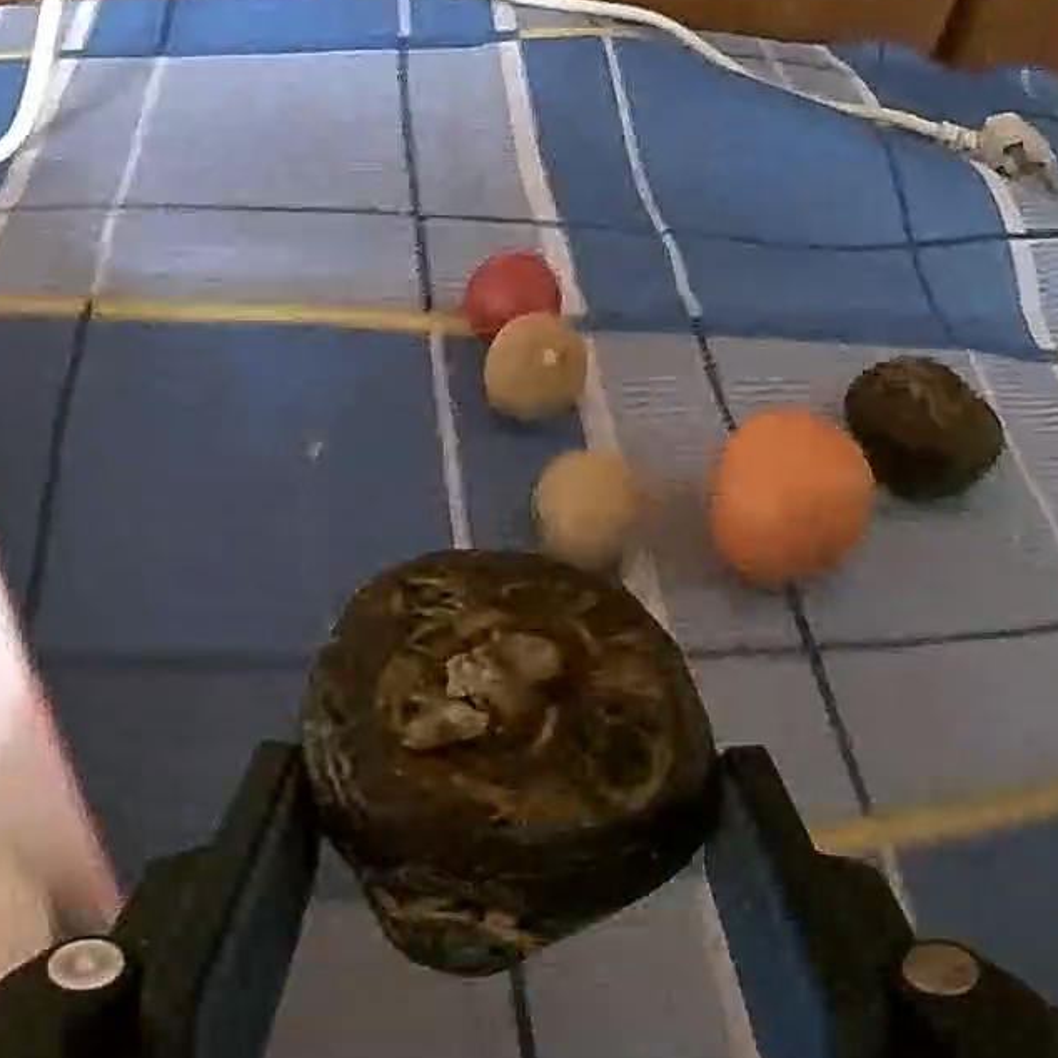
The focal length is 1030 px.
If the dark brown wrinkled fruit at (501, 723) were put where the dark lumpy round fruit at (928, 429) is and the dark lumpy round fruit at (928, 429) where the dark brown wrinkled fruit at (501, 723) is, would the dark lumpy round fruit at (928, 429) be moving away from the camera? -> no
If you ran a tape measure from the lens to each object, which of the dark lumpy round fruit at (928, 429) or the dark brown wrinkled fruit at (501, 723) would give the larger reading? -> the dark lumpy round fruit
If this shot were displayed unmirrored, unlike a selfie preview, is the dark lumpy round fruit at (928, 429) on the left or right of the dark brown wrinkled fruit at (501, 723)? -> right
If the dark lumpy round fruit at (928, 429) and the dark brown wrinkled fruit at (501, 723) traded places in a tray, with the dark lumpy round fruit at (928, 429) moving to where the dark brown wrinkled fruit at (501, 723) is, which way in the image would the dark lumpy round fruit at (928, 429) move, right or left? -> left
